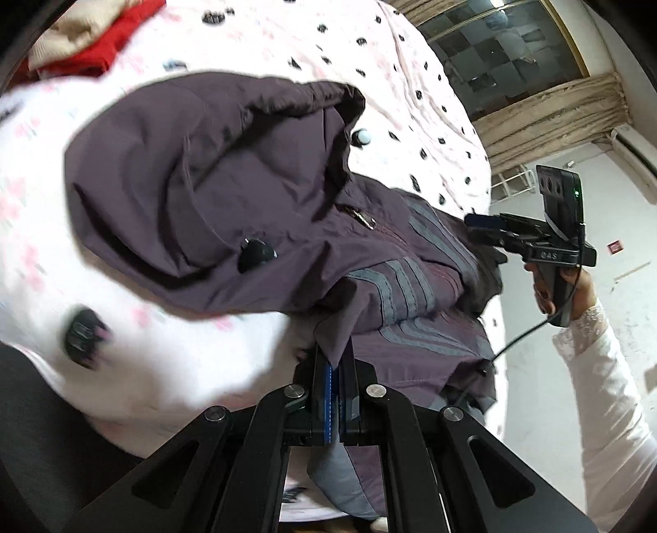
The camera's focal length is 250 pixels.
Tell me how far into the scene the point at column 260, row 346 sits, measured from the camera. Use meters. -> Close to 0.127 m.
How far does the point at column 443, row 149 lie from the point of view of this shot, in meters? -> Looks like 0.708 m.
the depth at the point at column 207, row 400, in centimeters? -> 10.1 cm.
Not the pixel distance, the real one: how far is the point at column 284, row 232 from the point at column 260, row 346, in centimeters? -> About 6.3 cm apart.
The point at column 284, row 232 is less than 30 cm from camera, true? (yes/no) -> yes
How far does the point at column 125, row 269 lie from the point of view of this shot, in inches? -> The depth is 3.4 in.
